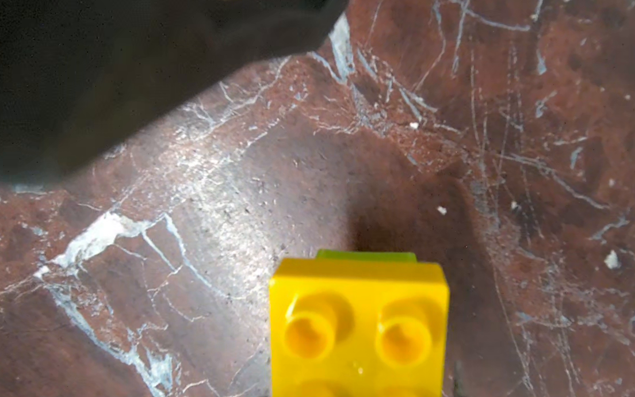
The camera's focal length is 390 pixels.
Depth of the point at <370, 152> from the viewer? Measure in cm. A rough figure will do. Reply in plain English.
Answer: In this image, the depth of the point at <370, 152> is roughly 14cm.
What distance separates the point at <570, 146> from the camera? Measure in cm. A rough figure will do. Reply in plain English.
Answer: From the lens, the point at <570, 146> is about 13cm away.
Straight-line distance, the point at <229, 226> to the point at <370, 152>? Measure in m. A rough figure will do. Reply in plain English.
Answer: The 3D distance between the point at <229, 226> and the point at <370, 152> comes to 0.06m.
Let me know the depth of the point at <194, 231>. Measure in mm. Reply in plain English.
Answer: Seen from the camera, the point at <194, 231> lies at a depth of 156mm.
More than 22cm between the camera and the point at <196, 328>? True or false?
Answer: False.
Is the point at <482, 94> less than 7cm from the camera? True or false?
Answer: False.
